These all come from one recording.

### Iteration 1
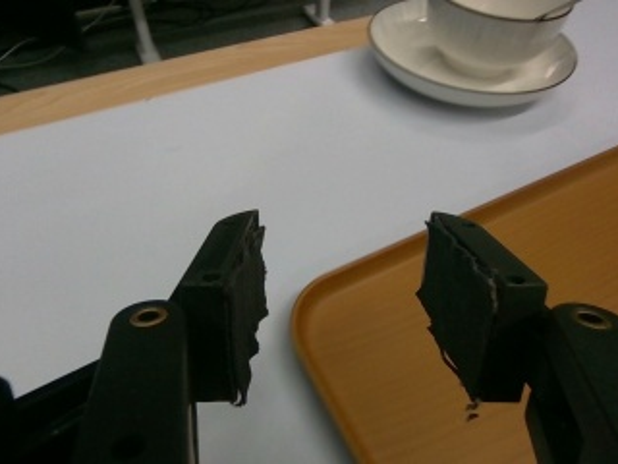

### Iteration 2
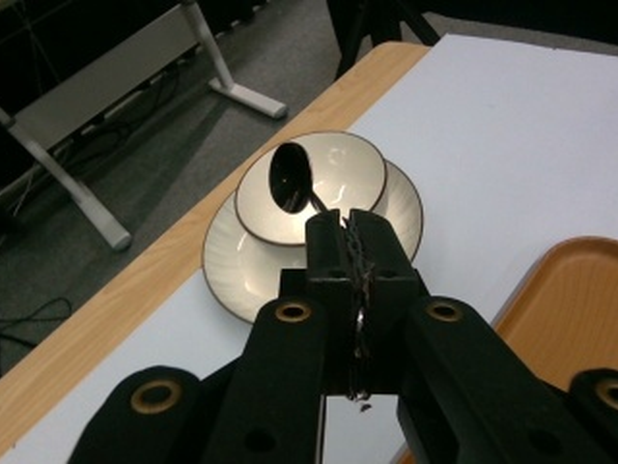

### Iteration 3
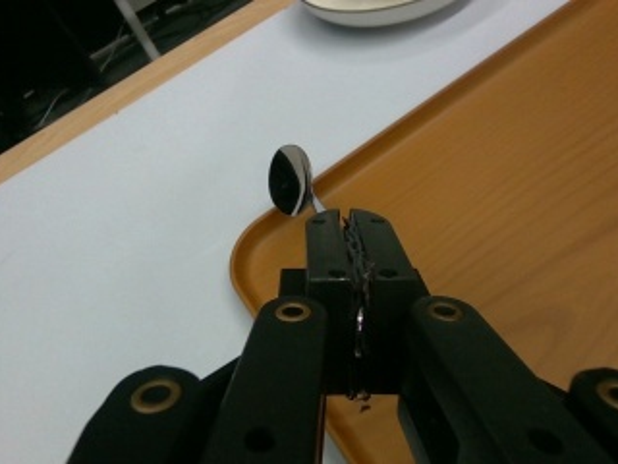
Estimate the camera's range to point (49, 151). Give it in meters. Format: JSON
{"estimate_m": 0.423}

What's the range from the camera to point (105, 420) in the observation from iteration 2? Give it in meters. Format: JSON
{"estimate_m": 0.053}

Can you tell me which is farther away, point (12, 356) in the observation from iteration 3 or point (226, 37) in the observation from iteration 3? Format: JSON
{"estimate": "point (226, 37) in the observation from iteration 3"}

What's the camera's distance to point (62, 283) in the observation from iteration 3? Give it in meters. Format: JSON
{"estimate_m": 0.286}

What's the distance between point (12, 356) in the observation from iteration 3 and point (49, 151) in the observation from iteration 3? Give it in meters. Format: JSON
{"estimate_m": 0.241}

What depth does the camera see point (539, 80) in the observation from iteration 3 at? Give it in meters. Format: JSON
{"estimate_m": 0.273}

